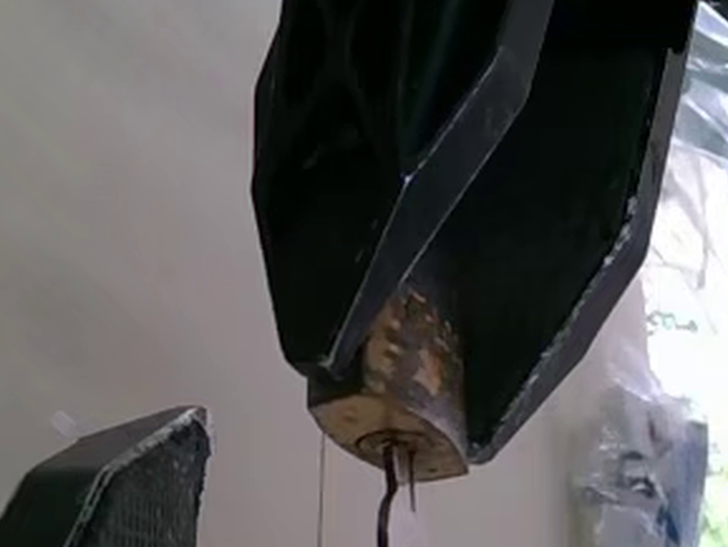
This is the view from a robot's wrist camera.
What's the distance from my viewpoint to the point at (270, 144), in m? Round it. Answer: Depth: 0.10 m.
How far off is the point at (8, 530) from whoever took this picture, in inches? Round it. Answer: Around 3 in.
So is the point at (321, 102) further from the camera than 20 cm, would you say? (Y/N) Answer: N
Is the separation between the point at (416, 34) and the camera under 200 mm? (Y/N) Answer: Y
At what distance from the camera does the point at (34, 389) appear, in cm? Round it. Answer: 22 cm.
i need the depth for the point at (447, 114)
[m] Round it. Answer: Approximately 0.09 m.
